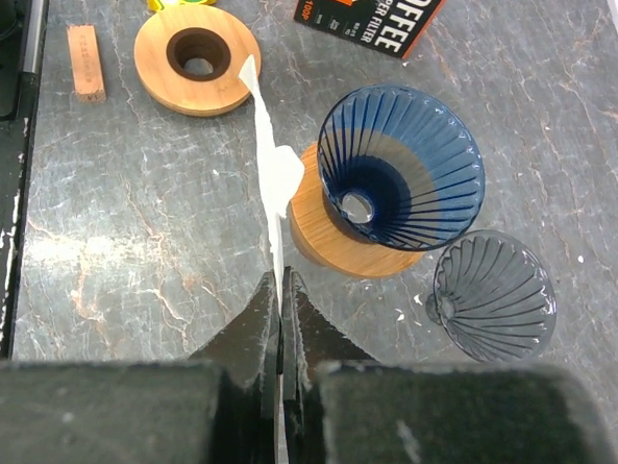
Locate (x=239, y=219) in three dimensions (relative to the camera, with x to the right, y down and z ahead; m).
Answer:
(-0.065, -0.012, 0.415)

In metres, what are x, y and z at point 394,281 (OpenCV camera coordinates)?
(0.081, 0.047, 0.437)

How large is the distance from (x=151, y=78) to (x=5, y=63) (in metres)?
0.130

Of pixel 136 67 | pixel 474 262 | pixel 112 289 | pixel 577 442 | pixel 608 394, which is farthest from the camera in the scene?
pixel 608 394

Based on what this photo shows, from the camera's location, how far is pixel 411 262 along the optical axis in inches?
11.19

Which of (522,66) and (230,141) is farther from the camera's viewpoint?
(522,66)

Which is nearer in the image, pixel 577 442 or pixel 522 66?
pixel 577 442

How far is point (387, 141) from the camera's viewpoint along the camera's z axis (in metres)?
0.281

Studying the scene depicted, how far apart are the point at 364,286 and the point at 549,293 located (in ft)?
0.506

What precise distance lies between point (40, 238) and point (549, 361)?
1.601 feet

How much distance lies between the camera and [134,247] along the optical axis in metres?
0.384

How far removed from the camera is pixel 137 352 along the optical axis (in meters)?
0.362

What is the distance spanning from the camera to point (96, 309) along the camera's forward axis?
363mm

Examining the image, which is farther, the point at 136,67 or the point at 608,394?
the point at 608,394

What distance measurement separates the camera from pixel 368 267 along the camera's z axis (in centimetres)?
27.6

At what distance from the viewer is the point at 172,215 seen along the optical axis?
0.401m

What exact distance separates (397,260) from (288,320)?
19.0 centimetres

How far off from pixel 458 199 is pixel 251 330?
194 mm

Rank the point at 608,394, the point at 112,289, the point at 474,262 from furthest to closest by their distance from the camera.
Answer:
1. the point at 608,394
2. the point at 474,262
3. the point at 112,289

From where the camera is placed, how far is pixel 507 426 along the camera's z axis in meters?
0.032

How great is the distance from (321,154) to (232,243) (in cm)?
19.3

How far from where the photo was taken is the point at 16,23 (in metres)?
0.397

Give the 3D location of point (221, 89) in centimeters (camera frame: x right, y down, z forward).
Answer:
(-8.3, -13.5, 42.0)
